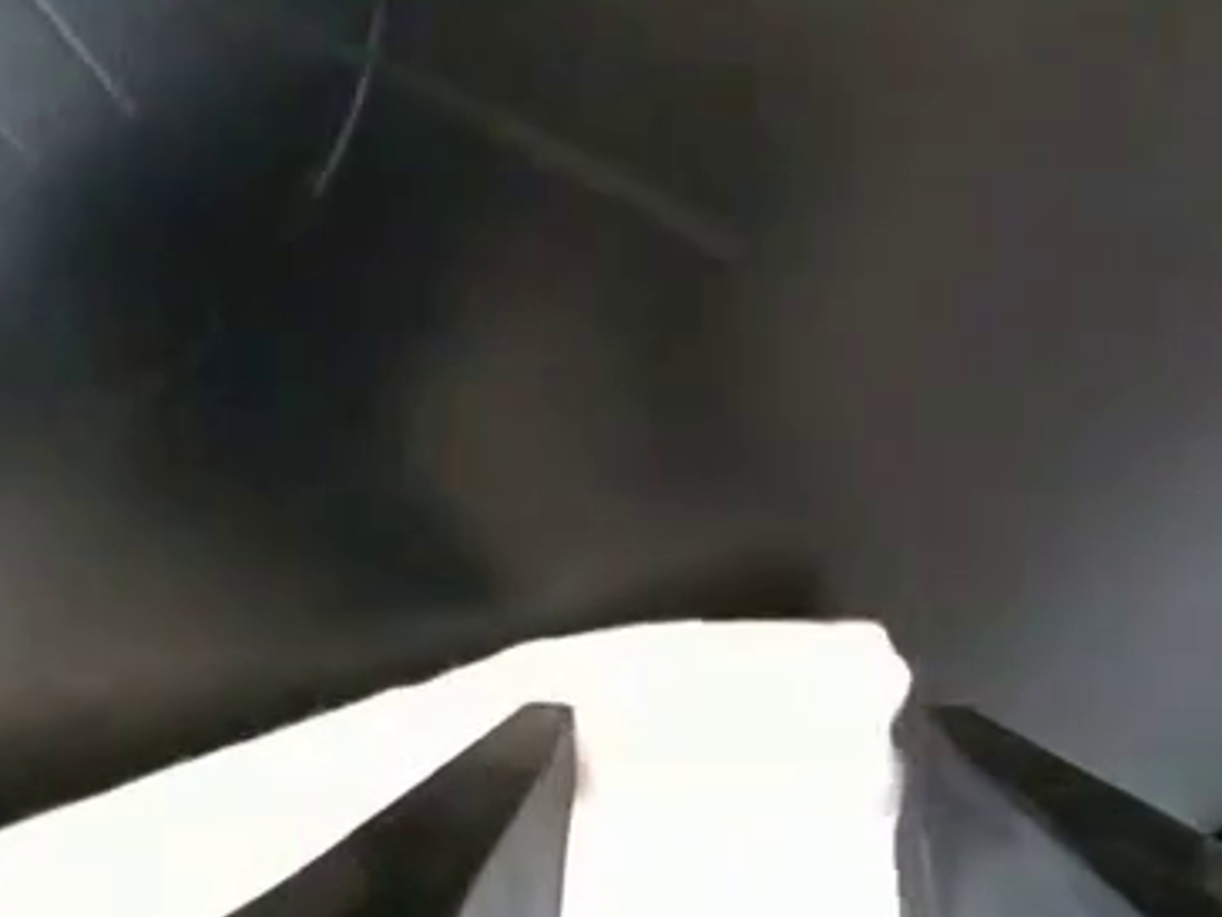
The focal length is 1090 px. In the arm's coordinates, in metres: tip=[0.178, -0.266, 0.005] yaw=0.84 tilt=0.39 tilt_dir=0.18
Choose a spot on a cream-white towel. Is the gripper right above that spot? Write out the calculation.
Cream-white towel: pixel (716, 868)
Where the gripper would land: (756, 761)
Error right in the image ≈ -0.005 m
Error up in the image ≈ -0.009 m
Image right, in the arm's axes = (cos(yaw), sin(yaw)) = (cos(0.84), sin(0.84)) = (0.667, 0.745)
Image up, in the arm's axes = (-sin(yaw), cos(yaw)) = (-0.745, 0.667)
Move = error right · image right + error up · image up = -0.005 · (0.667, 0.745) + (-0.009) · (-0.745, 0.667) = (0.003, -0.010) m
Goal = tip + move = (0.178, -0.266) + (0.003, -0.010) = (0.181, -0.276) m
Distance to move = √(0.003² + (-0.010)²) = 0.010 m
Lined up (within 0.02 m)? 0.010 < 0.02, so yes
